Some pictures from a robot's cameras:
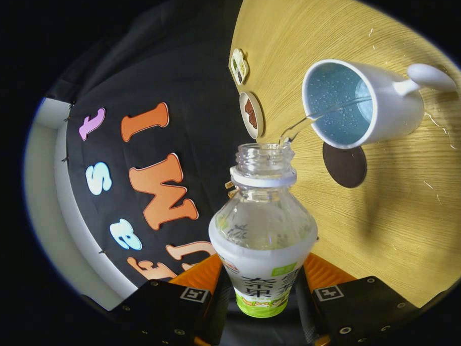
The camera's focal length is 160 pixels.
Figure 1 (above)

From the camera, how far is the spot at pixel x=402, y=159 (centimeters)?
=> Approximately 10.7 cm
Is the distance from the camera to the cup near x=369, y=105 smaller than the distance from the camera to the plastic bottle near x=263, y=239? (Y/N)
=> N
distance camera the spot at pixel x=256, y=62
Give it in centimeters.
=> Approximately 35.0 cm
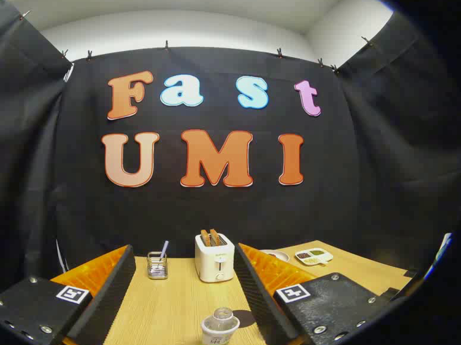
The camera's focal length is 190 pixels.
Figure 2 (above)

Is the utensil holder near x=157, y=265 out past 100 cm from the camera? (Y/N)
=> N
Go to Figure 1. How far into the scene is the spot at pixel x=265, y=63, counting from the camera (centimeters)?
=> Approximately 31.7 cm
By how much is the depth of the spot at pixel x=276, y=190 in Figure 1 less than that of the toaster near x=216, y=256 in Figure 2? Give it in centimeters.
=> 47.0 cm
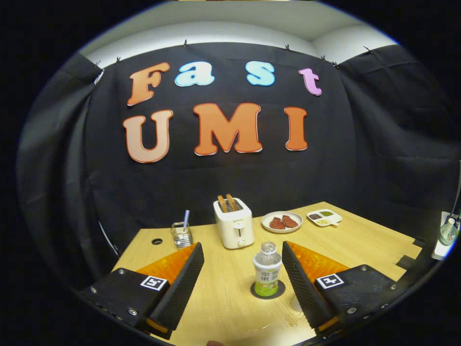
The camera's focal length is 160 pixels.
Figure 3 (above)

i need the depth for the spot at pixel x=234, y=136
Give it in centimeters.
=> Approximately 77.3 cm
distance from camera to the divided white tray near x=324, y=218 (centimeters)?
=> Approximately 61.6 cm
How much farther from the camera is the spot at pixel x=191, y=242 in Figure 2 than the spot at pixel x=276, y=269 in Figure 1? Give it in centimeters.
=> 77.9 cm
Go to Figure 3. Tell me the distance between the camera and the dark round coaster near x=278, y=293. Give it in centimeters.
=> Approximately 27.0 cm
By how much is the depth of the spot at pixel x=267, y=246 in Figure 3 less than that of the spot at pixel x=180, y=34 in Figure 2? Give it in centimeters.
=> 82.3 cm
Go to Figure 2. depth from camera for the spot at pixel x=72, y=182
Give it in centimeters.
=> Approximately 71.9 cm
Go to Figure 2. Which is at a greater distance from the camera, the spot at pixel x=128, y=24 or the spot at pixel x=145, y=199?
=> The spot at pixel x=128, y=24
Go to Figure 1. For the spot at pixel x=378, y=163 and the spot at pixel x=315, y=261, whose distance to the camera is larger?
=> The spot at pixel x=378, y=163
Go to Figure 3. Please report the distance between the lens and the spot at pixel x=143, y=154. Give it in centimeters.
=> Approximately 70.4 cm
